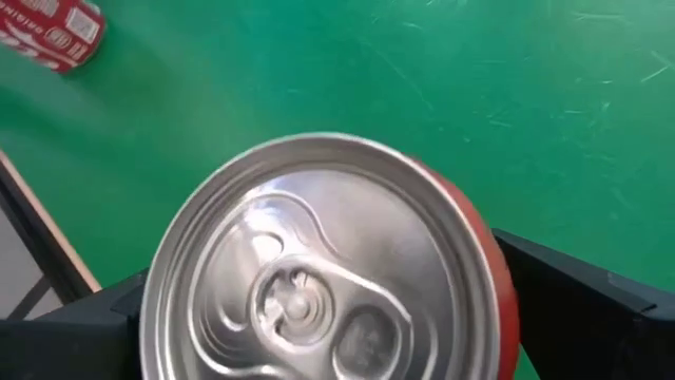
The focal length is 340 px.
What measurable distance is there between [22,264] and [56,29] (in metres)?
0.168

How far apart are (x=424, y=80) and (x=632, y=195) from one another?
10.9 cm

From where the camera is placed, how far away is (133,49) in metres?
0.271

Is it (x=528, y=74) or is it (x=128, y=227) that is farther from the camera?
(x=128, y=227)

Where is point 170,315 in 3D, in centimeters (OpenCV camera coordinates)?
(-3.3, 2.5, 6.8)

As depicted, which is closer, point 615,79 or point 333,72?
point 615,79

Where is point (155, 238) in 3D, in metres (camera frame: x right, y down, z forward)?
(-0.113, 0.030, 0.213)

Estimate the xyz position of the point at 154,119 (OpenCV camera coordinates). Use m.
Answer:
(-0.129, -0.050, 0.242)

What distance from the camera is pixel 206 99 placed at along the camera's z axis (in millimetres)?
233

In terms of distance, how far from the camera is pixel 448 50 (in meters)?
0.189

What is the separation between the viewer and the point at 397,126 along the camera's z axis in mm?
186

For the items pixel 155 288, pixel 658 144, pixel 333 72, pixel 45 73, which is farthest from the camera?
pixel 45 73

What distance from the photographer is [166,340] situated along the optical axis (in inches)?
2.64

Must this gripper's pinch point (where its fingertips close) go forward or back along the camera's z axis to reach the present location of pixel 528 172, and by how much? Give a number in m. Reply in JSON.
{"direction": "forward", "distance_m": 0.051}

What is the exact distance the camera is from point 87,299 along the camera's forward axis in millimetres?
62

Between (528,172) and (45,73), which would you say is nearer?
(528,172)

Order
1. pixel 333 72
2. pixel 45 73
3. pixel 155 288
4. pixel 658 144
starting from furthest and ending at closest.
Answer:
pixel 45 73, pixel 333 72, pixel 658 144, pixel 155 288

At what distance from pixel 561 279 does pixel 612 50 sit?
0.150 meters

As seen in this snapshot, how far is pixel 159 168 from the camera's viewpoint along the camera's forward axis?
0.228 m

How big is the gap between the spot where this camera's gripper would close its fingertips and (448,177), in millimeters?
80

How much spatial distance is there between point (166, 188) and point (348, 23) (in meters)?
0.157

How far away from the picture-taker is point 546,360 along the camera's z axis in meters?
0.081

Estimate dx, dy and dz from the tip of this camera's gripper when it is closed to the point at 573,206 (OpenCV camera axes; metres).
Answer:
(0.095, -0.012, 0.041)

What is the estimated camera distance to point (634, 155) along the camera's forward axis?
149 millimetres

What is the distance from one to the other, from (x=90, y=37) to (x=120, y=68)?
27mm

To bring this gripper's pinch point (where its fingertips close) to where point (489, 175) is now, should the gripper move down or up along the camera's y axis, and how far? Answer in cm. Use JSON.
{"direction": "up", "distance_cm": 2.6}

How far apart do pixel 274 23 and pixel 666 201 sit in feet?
0.767
